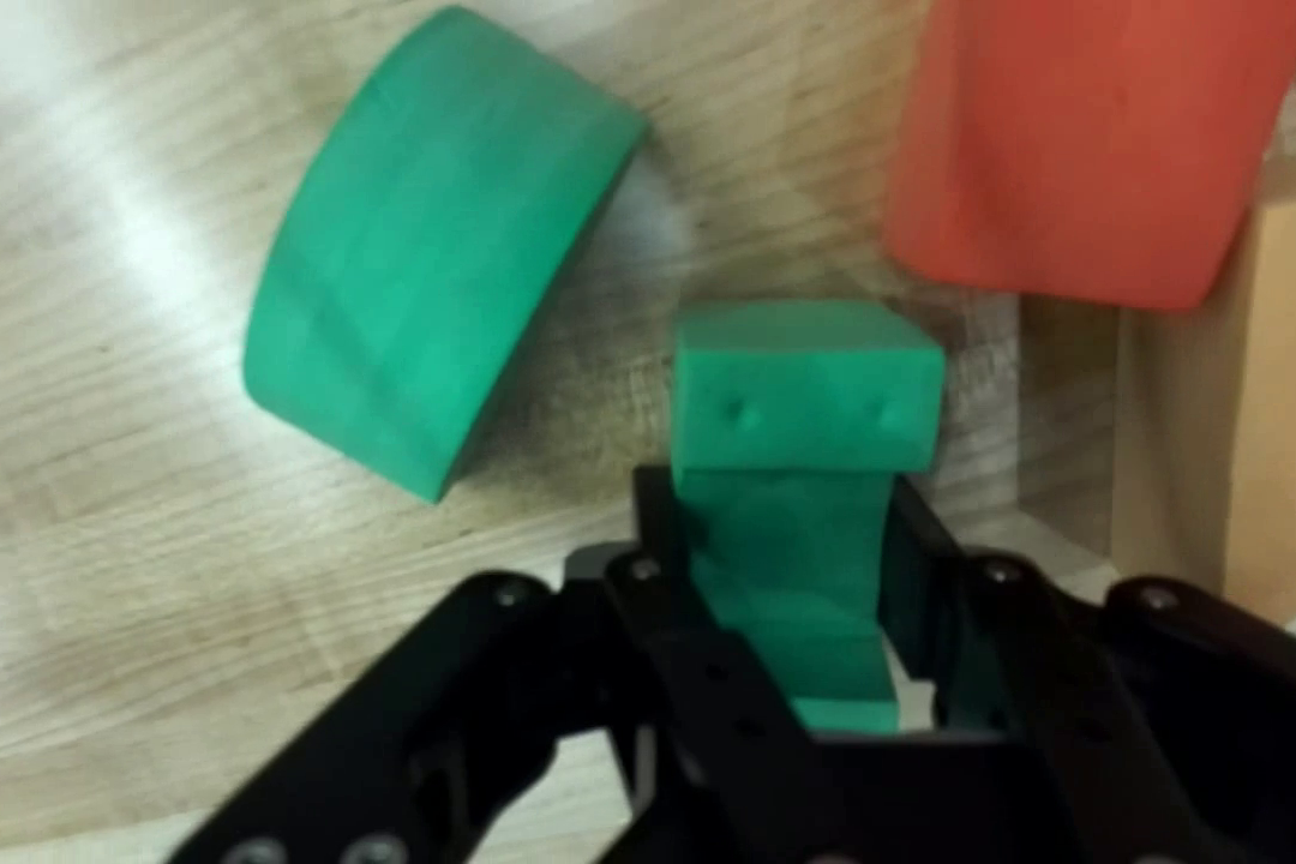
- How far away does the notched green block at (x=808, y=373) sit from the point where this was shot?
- It's about 13 cm away.
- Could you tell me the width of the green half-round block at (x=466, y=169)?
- Just about 4 cm.
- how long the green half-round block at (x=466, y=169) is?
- Approximately 7 cm.
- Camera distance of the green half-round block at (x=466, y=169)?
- It's about 12 cm away.
